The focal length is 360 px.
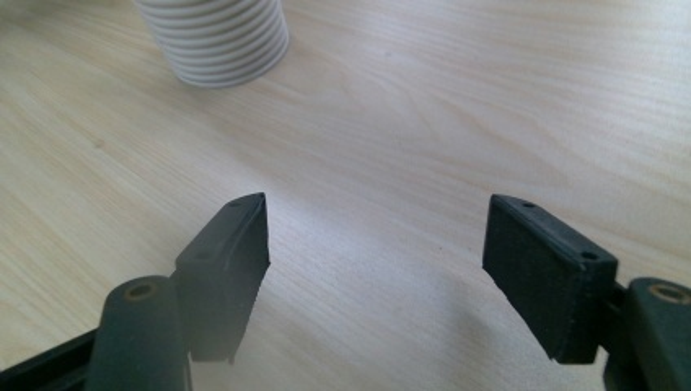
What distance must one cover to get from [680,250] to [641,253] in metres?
0.013

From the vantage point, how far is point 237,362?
12.0 cm

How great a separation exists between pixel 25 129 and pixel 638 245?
296 millimetres

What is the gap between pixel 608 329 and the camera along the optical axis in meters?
0.063

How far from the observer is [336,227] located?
5.63 inches

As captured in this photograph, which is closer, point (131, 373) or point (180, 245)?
point (131, 373)

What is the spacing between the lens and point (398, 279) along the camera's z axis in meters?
0.129

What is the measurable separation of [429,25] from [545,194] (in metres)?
0.124

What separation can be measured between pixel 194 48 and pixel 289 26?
70 mm

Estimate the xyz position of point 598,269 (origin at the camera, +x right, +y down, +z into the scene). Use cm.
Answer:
(4.5, 1.3, 6.2)

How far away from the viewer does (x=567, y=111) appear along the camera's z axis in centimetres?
16.2

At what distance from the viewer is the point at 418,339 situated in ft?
0.384

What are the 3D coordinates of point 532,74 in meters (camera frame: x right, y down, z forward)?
(0.095, -0.061, 0.178)

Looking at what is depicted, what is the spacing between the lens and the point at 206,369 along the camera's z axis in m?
0.119

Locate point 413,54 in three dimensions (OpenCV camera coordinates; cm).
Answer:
(3.8, -7.7, 19.5)

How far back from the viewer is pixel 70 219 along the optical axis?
0.159 m

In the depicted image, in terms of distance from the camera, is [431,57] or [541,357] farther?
[431,57]

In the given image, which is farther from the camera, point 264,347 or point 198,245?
point 264,347

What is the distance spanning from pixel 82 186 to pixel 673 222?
0.250 meters

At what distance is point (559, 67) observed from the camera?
0.178 meters

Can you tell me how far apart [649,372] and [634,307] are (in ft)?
0.035

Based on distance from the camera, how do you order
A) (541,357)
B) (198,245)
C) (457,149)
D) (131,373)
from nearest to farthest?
(131,373)
(198,245)
(541,357)
(457,149)

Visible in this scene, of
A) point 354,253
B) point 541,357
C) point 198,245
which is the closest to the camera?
point 198,245

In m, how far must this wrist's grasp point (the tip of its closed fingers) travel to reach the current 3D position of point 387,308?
0.036

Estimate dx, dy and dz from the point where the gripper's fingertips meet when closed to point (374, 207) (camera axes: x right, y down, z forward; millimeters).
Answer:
(3, -1, 33)

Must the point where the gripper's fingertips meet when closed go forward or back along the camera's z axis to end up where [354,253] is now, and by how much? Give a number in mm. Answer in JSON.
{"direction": "forward", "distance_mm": 24}

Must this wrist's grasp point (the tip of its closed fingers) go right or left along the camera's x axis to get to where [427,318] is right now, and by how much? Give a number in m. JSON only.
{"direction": "right", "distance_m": 0.019}
